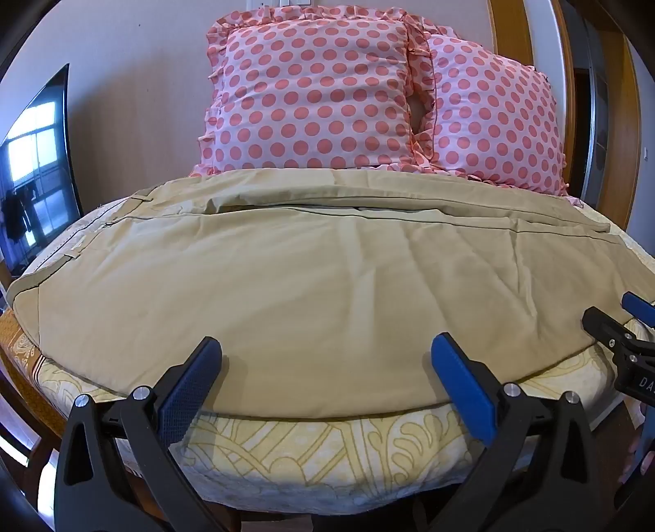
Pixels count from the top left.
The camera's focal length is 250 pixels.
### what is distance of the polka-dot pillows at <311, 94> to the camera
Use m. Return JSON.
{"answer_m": 0.401}

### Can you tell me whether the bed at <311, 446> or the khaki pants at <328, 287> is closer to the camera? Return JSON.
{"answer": "bed"}

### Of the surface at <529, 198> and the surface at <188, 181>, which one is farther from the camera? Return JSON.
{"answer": "surface at <188, 181>"}

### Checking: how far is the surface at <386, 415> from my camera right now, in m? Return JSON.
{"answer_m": 0.088}

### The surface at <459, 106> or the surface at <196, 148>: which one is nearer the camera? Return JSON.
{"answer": "surface at <459, 106>"}

